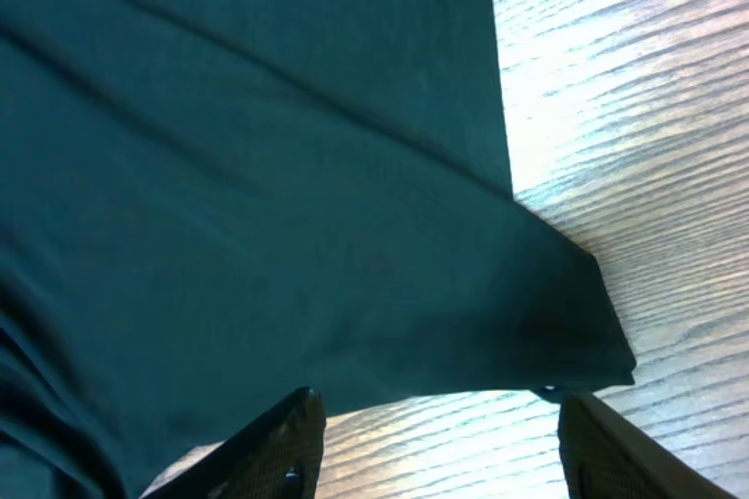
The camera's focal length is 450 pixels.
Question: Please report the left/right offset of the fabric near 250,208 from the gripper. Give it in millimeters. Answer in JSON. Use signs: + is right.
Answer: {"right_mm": -114}

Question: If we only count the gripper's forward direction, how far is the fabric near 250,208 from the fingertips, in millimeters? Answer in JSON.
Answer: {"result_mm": 180}

